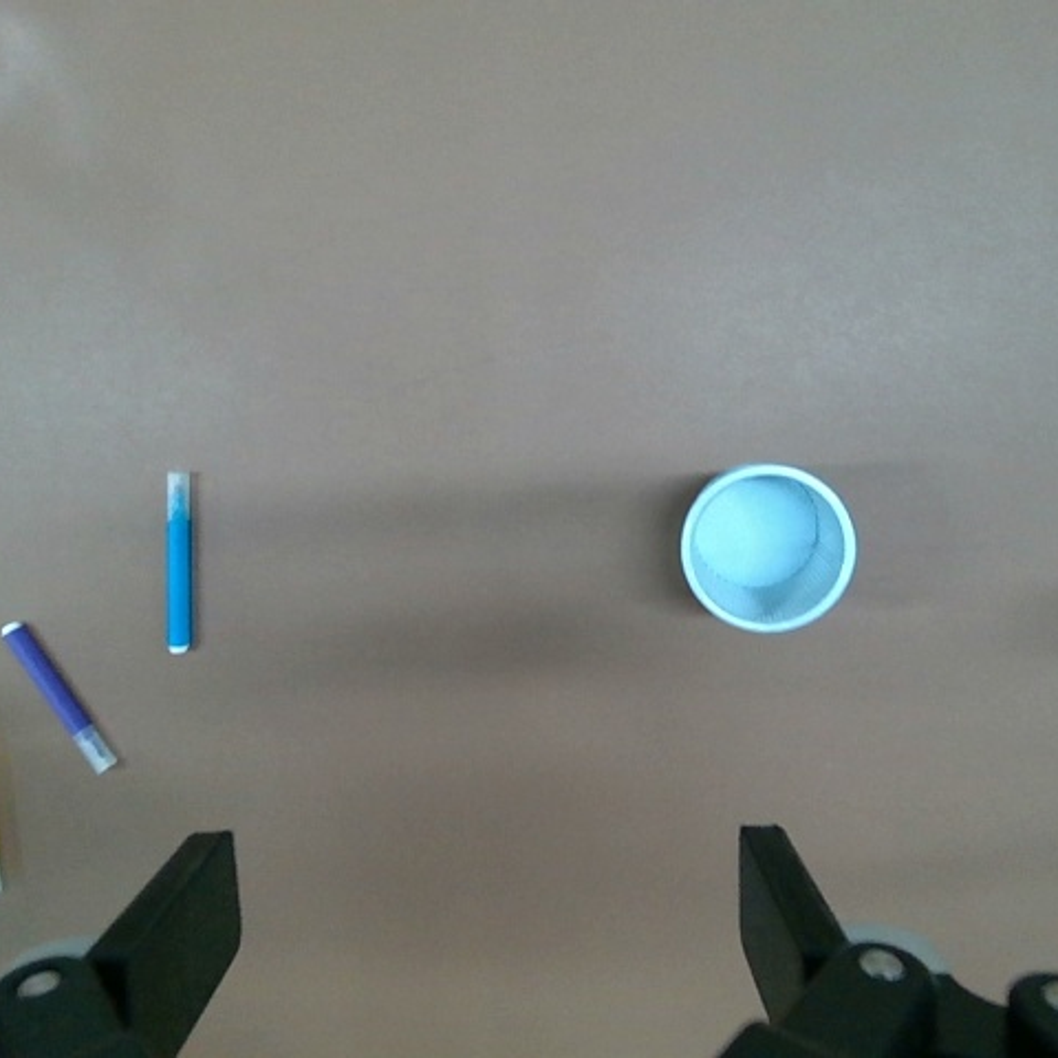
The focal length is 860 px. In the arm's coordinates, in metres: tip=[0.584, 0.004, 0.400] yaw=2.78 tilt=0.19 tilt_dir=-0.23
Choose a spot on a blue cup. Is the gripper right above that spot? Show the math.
Blue cup: pixel (768, 534)
Going straight down, the gripper lands at: (639, 536)
Offset right in the image ≈ 0.081 m
Offset up in the image ≈ 0.004 m
Image right, in the arm's axes = (cos(yaw), sin(yaw)) = (cos(2.78), sin(2.78)) = (-0.935, 0.354)
Image up, in the arm's axes = (-sin(yaw), cos(yaw)) = (-0.354, -0.935)
Move = offset right * image right + offset up * image up = 0.081 * (-0.935, 0.354) + 0.004 * (-0.354, -0.935) = (-0.077, 0.025) m
Goal = tip + move = (0.584, 0.004) + (-0.077, 0.025) = (0.507, 0.029) m
Distance to move = sqrt((-0.077)^2 + 0.025^2) = 0.081 m
Lined up (within 0.02 m)? 0.081 >= 0.02, so no
